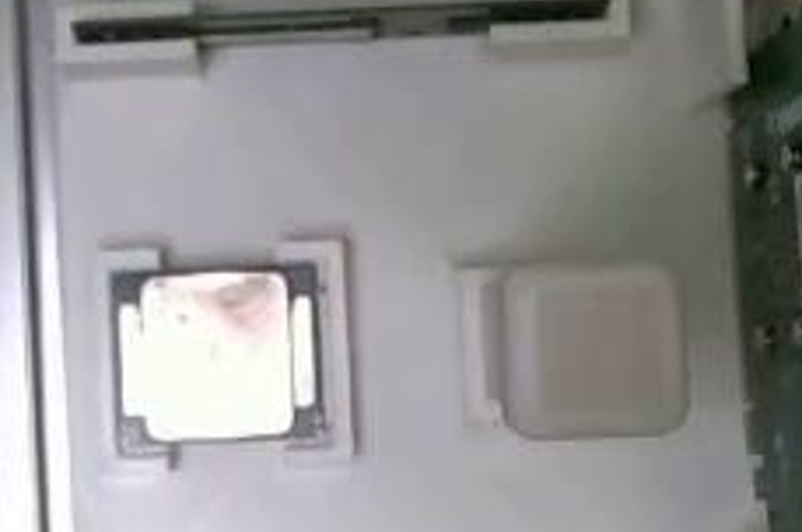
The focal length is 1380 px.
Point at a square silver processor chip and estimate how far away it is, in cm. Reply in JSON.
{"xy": [215, 341], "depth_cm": 35.1}
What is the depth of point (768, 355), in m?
0.341
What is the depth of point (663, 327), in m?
0.222
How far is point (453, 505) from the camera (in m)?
0.362
